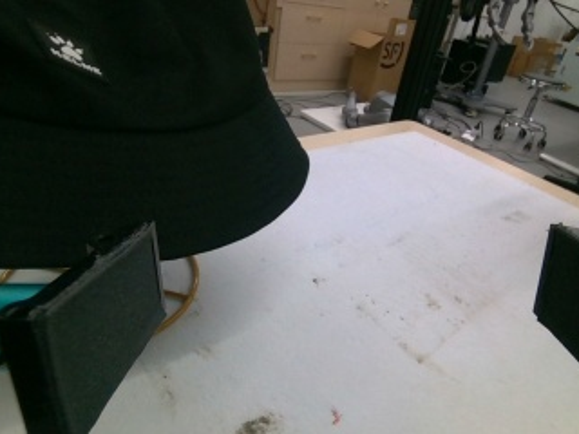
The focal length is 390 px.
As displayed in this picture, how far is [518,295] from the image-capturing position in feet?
1.330

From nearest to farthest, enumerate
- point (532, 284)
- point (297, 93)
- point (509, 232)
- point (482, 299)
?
point (482, 299)
point (532, 284)
point (509, 232)
point (297, 93)

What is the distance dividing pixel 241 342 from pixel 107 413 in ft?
0.333

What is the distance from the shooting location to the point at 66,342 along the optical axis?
0.060 meters

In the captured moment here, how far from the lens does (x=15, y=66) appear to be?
18.4cm

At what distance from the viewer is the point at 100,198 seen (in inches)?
7.58

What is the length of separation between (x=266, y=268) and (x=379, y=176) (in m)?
0.292

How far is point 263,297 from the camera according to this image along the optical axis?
14.18 inches

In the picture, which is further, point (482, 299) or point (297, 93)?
point (297, 93)

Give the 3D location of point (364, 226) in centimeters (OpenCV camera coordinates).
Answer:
(9.3, 1.2, 47.9)

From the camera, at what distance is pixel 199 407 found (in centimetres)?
26.8

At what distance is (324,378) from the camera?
29.7 centimetres

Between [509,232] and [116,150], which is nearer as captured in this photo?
[116,150]

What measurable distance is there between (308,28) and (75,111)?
10.068ft

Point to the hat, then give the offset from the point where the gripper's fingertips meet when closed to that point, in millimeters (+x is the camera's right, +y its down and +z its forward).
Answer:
(96, 116), offset (-110, -57, 84)

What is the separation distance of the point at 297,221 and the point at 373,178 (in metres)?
0.188

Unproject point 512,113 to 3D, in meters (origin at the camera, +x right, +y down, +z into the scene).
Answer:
(1.903, -0.886, 3.231)

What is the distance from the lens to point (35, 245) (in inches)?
6.90
